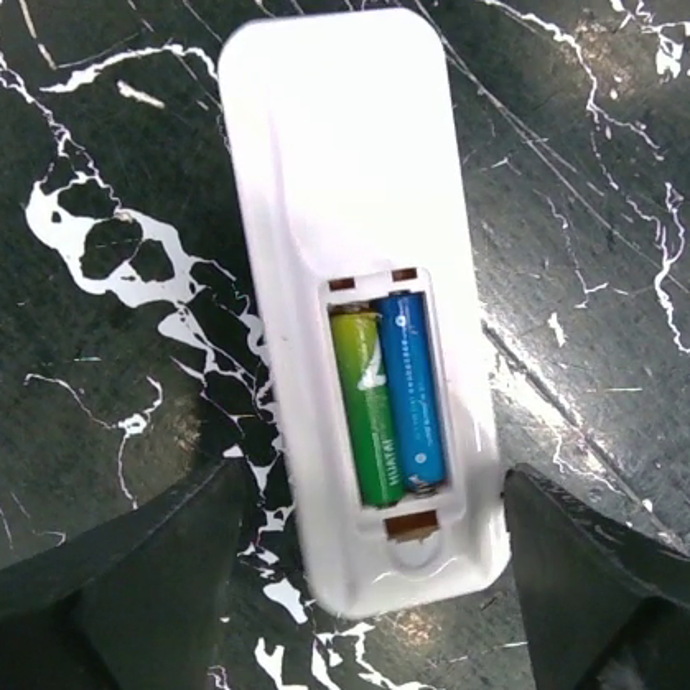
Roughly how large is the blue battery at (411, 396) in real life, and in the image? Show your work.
Actual size ~ 4.4 cm
Edges: (398, 293), (424, 492)
Size in the image = sqrt((424 - 398)**2 + (492 - 293)**2) = 201 px
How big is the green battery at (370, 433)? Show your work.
Actual size ~ 4.3 cm
Edges: (352, 307), (381, 506)
Size in the image = sqrt((381 - 352)**2 + (506 - 307)**2) = 201 px
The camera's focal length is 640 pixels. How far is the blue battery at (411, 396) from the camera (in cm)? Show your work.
Distance from the camera = focal length * actual size / size in the image = 640 * 4.4 / 201 = 14.0 cm
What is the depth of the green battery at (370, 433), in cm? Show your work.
Distance from the camera = focal length * actual size / size in the image = 640 * 4.3 / 201 = 13.7 cm
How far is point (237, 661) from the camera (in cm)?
17.3
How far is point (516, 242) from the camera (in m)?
0.158
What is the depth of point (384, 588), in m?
0.142
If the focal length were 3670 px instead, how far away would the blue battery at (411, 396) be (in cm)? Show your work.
Distance from the camera = focal length * actual size / size in the image = 3670 * 4.4 / 201 = 80.3 cm
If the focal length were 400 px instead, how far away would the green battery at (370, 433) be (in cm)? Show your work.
Distance from the camera = focal length * actual size / size in the image = 400 * 4.3 / 201 = 8.6 cm
